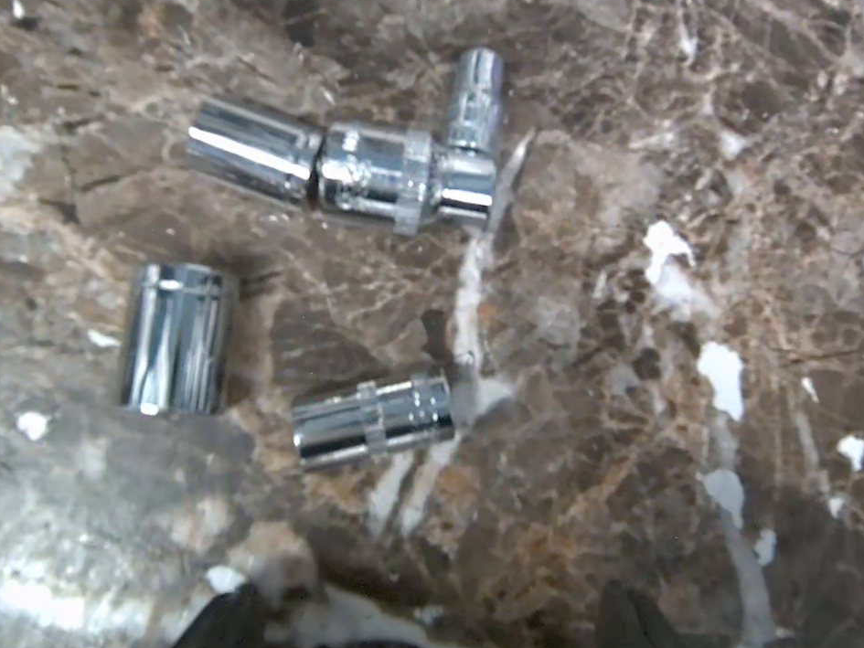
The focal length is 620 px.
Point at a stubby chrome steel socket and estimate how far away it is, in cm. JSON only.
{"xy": [378, 419], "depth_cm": 10.3}
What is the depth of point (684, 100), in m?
0.124
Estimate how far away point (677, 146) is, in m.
0.122
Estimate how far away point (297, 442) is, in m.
0.102
